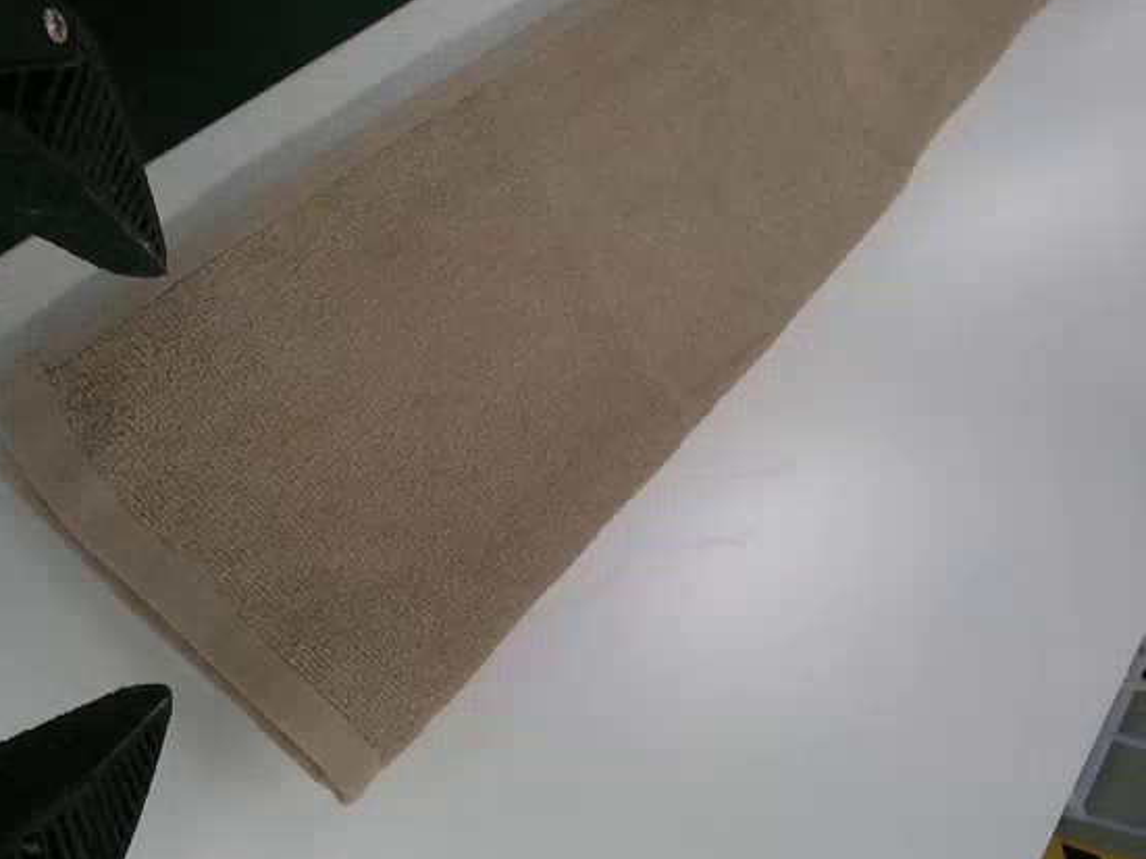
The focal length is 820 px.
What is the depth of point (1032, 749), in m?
0.508
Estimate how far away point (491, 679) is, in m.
0.306
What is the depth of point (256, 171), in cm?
26.9
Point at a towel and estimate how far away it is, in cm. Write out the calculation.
Position in the image: (483, 356)
Endpoints: (385, 86), (714, 404)
Size in the image = √((714 - 385)² + (404 - 86)²) = 458 px
Real size ≈ 18.7 cm
Depth = focal length × real size / size in the image = 820 × 18.7 / 458 = 33.5 cm
